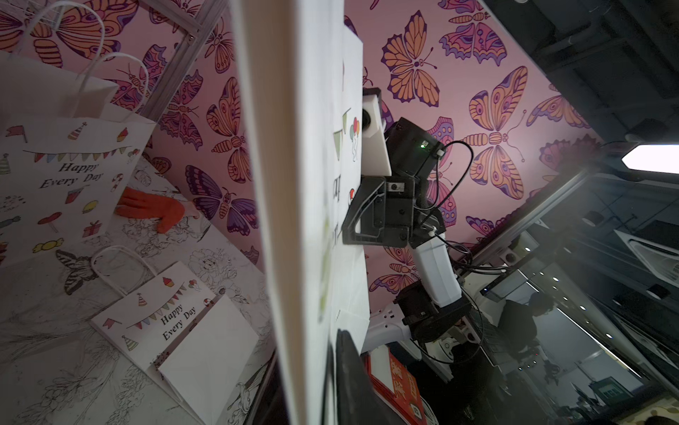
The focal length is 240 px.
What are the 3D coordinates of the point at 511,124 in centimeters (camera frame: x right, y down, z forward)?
(48.9, -20.9, 63.5)

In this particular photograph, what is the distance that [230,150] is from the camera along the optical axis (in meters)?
0.752

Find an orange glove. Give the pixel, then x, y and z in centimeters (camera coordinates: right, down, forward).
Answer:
(155, 209), at (-46.1, 0.4, 63.6)

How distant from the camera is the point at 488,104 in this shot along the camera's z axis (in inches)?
24.93

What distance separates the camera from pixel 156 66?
2.190ft

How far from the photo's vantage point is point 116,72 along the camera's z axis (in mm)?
597

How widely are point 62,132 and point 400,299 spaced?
60.6 centimetres

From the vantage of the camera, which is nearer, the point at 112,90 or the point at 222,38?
the point at 112,90

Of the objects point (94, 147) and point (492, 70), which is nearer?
point (94, 147)

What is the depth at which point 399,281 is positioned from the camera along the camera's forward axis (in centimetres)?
78.8

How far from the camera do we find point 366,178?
9.70 inches

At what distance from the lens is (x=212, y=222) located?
0.814 meters

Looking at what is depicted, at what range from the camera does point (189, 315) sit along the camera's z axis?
0.518 m

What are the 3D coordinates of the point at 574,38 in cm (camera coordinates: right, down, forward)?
(183.6, -118.2, 177.9)

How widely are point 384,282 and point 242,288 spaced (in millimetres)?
445

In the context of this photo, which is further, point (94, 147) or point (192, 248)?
point (192, 248)

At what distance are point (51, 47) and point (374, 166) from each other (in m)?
0.680

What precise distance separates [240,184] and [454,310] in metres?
0.662
